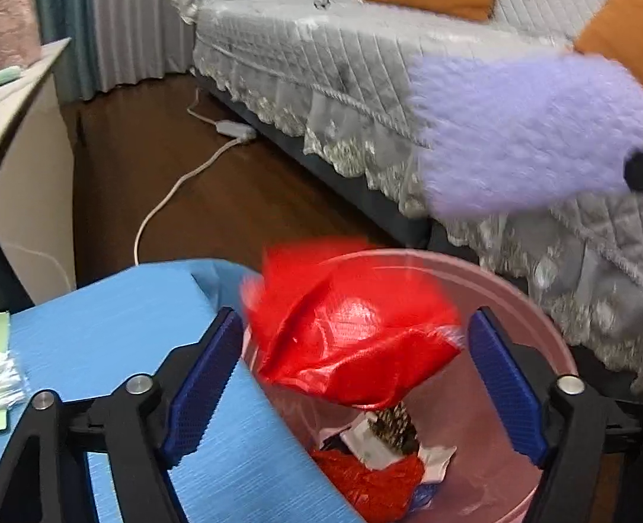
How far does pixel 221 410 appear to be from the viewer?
0.180 m

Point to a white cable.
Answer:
(192, 173)

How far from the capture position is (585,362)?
1.391 feet

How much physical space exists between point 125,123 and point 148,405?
152.6cm

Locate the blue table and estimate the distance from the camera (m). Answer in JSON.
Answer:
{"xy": [119, 344], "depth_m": 0.204}

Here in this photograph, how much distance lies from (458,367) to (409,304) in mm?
291

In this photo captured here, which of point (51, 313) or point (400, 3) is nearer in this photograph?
point (51, 313)

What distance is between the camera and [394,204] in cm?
63.0

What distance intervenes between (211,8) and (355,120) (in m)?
0.920

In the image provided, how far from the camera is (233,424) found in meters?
0.175

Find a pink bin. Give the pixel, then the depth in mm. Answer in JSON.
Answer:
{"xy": [516, 321], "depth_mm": 282}

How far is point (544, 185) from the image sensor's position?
0.132 metres

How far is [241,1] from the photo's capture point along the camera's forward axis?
109.9 centimetres

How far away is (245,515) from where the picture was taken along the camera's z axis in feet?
0.457

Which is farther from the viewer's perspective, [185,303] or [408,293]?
[185,303]

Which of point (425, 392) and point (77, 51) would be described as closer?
point (425, 392)

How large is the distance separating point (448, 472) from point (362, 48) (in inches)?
24.97

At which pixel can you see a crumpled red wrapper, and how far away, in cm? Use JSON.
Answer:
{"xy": [352, 340], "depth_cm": 10.8}

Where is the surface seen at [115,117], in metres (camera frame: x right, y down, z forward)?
(-0.922, -0.591, 1.324)

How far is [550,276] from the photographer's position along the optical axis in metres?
0.408

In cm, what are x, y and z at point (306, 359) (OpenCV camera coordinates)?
(-0.5, 3.0, 10.8)
